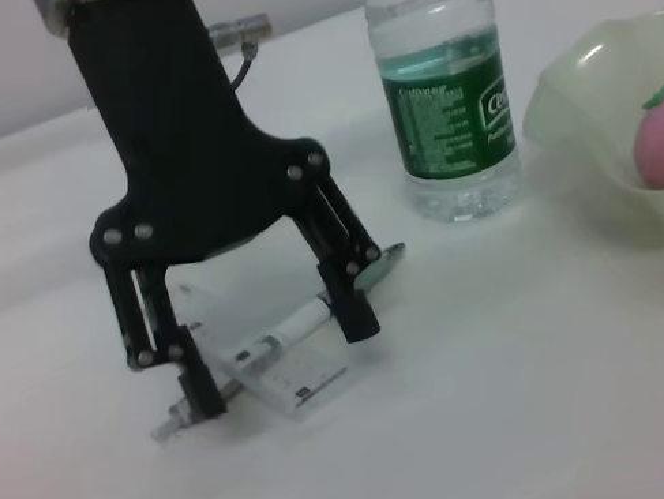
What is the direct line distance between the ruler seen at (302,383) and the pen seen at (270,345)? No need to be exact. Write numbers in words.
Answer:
Four centimetres
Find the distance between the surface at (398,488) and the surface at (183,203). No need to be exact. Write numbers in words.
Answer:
Twelve centimetres
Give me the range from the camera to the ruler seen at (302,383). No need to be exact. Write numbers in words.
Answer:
Thirty-three centimetres
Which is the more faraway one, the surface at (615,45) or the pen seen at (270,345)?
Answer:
The surface at (615,45)
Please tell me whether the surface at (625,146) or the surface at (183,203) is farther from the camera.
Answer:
The surface at (625,146)
